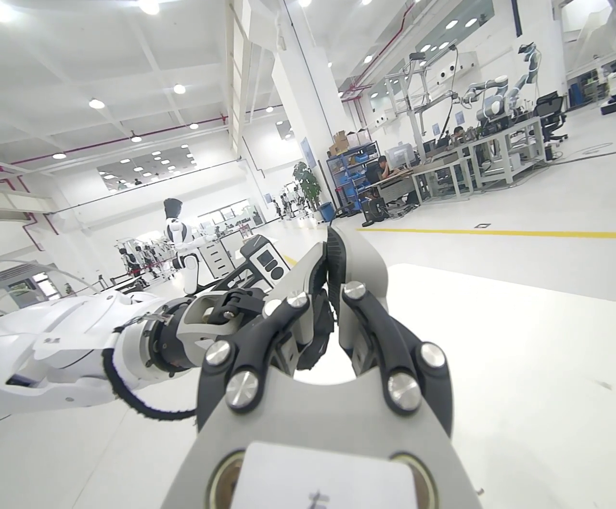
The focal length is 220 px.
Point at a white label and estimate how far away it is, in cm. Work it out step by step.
Location: (276, 476)
Opposite edges: (240, 475), (412, 475)
Span in the image = 412 - 240 = 172 px
Physical span ≈ 3.5 cm
Depth = focal length * physical span / span in the image = 220 * 3.5 / 172 = 4.5 cm
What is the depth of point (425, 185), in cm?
418.3
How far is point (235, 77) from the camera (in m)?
5.61
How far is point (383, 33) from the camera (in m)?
5.51
